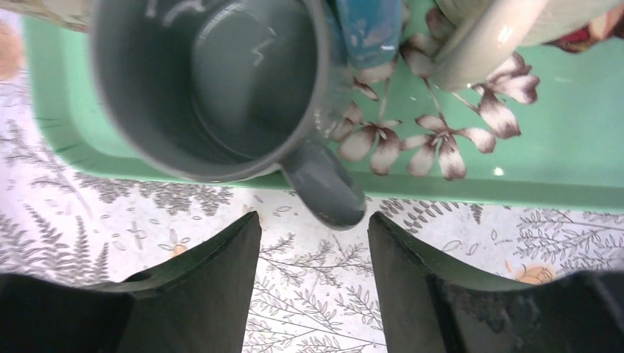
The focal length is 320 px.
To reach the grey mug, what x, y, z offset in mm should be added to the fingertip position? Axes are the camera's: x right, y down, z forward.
[-56, -54, 16]

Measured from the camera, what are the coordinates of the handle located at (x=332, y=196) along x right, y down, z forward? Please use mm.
[7, 6, 123]

